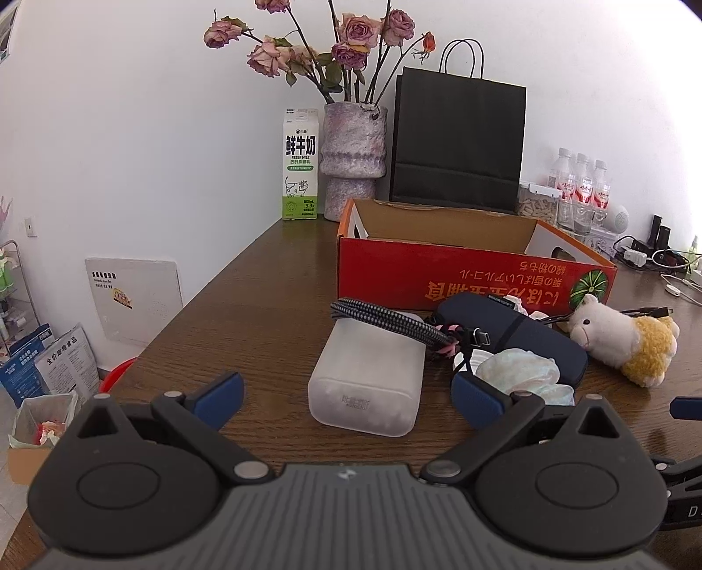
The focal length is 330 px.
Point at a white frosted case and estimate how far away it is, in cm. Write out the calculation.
Location: (367, 377)
Edges: (315, 367), (421, 389)
Size in the image = sqrt((421 - 315)**2 + (389 - 367)**2) = 108 px
True size ~ 6.1 cm
Depth = focal length * true size / size in the image = 330 * 6.1 / 108 = 18.6 cm
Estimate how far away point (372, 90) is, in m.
0.502
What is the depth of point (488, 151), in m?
0.536
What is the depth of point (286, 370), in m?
0.230
